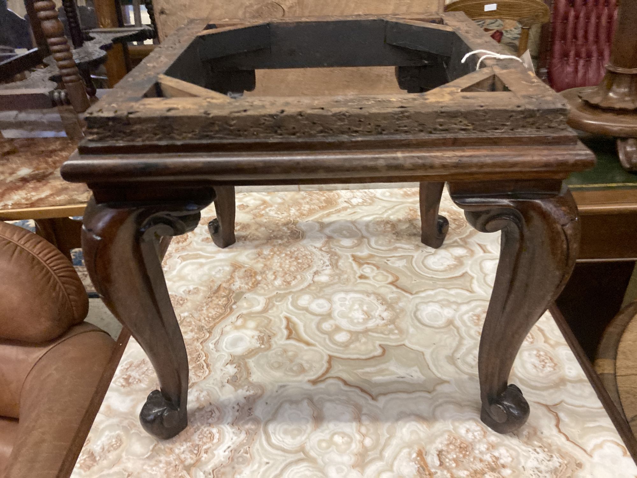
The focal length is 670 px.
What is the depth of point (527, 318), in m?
0.78
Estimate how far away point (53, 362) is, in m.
1.11
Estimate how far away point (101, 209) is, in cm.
71.5
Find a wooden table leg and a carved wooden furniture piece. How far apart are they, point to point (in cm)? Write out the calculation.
Wooden table leg: pixel (518, 284), depth ≈ 76.2 cm
Carved wooden furniture piece: pixel (329, 142), depth ≈ 68.7 cm
Offset across the image ≈ 26.3 cm
Depth offset = 76.2 - 68.7 = 7.5 cm
Distance = √(offset across the image² + depth offset²) = √(26.3² + 7.5²) = 27.3 cm
